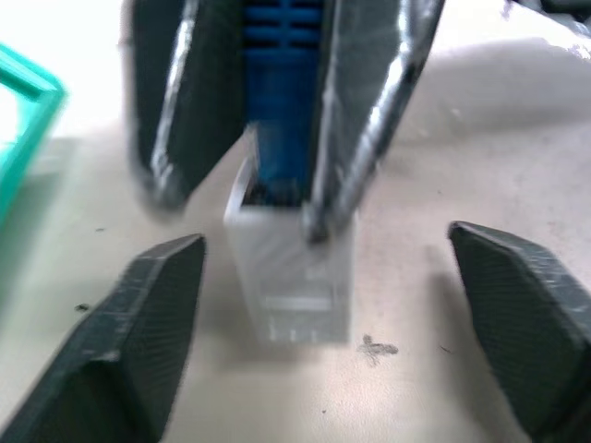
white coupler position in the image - [291, 278]
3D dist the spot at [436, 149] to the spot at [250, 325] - 9.1 cm
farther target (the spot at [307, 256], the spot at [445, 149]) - The spot at [445, 149]
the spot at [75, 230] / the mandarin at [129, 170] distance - Mandarin not found
